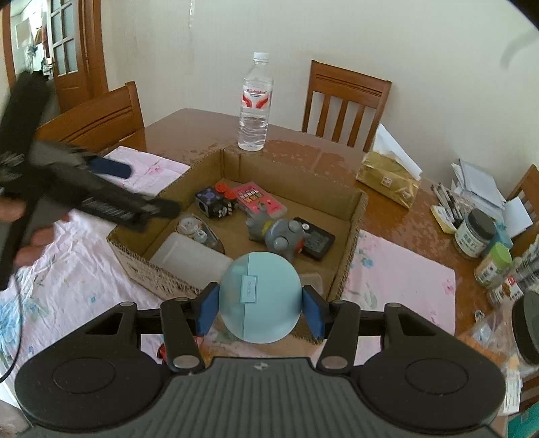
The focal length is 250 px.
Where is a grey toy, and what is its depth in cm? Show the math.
Position in the image: (283, 236)
Edge pixels: (249, 218), (302, 246)
Size in the image = √((302 - 249)² + (246 - 218)²) = 60 px
Real size ≈ 7.5 cm
Distance = focal length × real size / size in the image = 250 × 7.5 / 60 = 31.2 cm
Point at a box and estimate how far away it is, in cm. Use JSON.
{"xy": [380, 172], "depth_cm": 44.8}
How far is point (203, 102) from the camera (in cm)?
139.2
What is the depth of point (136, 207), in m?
0.152
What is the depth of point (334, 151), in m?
0.579
